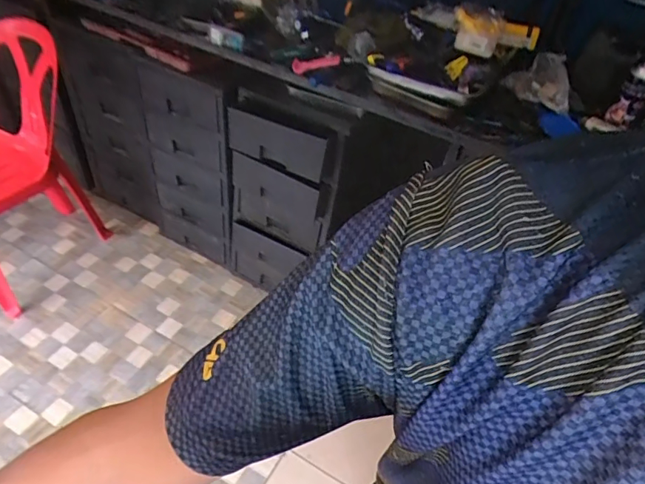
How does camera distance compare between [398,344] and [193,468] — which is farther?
[193,468]

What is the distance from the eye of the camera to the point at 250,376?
26.3 centimetres

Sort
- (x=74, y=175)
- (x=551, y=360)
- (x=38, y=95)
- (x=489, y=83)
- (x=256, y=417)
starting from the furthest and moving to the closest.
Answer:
(x=74, y=175) → (x=38, y=95) → (x=489, y=83) → (x=256, y=417) → (x=551, y=360)

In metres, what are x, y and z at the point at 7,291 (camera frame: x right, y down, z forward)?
(-1.039, 0.164, 1.598)

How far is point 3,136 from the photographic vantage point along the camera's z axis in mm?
1625

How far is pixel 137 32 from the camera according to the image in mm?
1426

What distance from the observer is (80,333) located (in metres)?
1.604

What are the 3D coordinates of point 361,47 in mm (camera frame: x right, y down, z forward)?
(96, -479, 1198)

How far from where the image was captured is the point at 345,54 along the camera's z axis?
120.7 cm

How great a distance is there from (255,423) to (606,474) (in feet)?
0.540

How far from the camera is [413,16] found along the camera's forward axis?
1.215 meters

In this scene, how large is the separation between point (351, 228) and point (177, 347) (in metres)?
1.508

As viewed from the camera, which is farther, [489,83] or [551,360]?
[489,83]

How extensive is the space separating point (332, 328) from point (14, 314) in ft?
5.682

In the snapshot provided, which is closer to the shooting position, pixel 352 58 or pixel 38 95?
pixel 352 58

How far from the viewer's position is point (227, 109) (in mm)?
1301

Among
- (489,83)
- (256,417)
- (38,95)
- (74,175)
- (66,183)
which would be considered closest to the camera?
(256,417)

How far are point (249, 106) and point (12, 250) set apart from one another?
1.197 m

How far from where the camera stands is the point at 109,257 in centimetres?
187.2

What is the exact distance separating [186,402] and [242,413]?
0.036m

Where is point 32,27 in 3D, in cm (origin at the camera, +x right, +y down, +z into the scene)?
(-84.2, -62.3, 141.1)

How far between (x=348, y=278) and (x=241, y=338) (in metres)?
0.079

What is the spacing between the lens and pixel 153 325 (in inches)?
64.74
